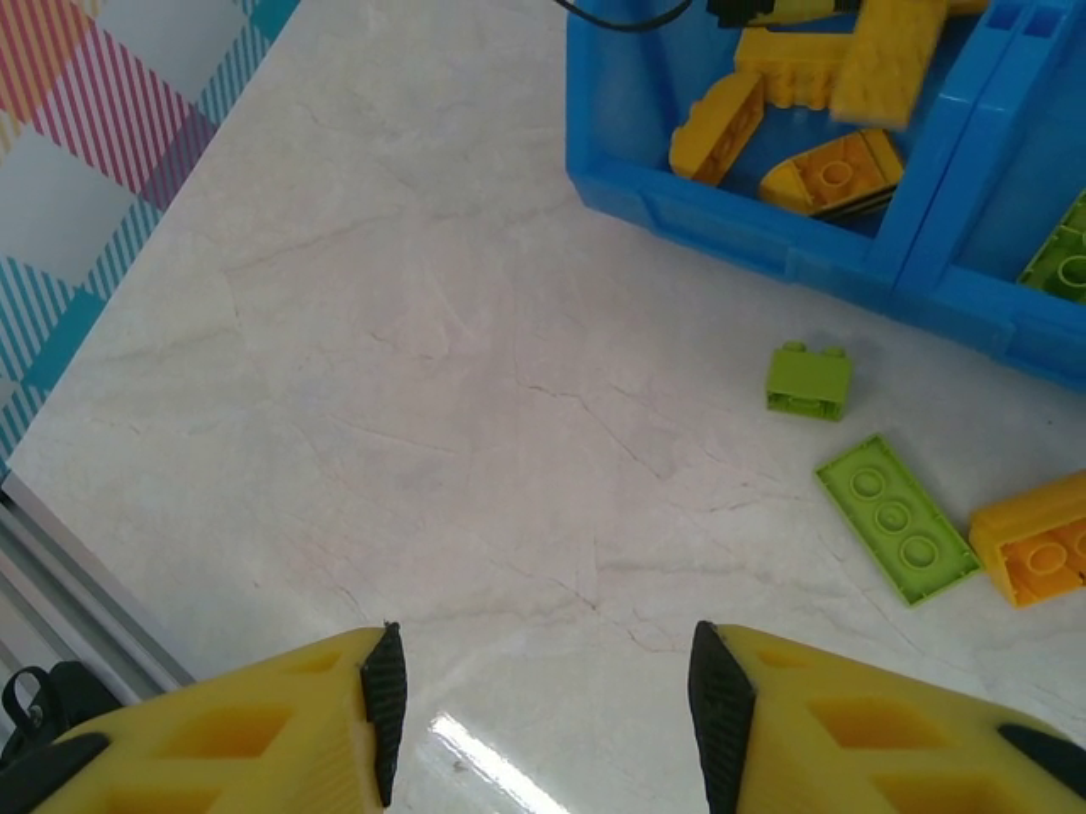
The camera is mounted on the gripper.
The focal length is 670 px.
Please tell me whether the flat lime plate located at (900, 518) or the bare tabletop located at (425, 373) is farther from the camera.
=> The bare tabletop.
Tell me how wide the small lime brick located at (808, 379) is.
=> Around 3.1 centimeters across.
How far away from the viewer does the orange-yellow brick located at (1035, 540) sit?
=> The depth is 23.2 centimeters.
